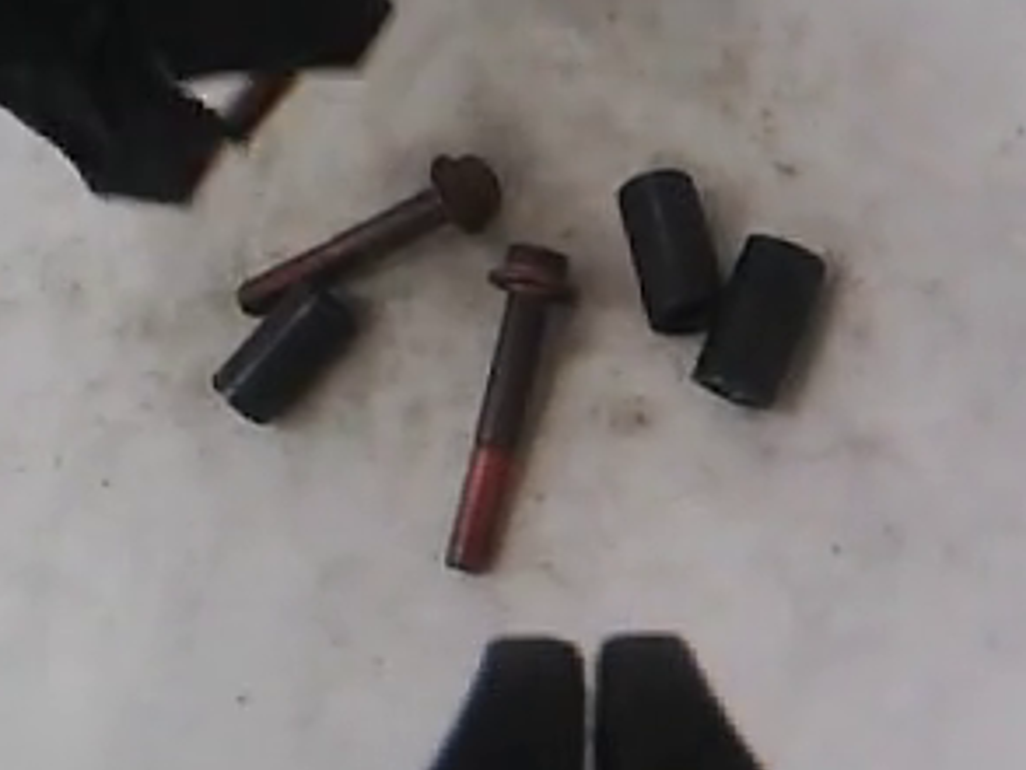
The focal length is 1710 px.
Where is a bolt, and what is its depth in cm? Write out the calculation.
Location: (534, 274)
Edges: (487, 568), (538, 247)
Size in the image = sqrt((538 - 487)**2 + (568 - 247)**2) = 325 px
Actual size ~ 7.2 cm
Depth = focal length * actual size / size in the image = 1710 * 7.2 / 325 = 37.9 cm
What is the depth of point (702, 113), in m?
0.396
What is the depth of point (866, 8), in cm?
38.7
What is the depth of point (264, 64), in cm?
35.8
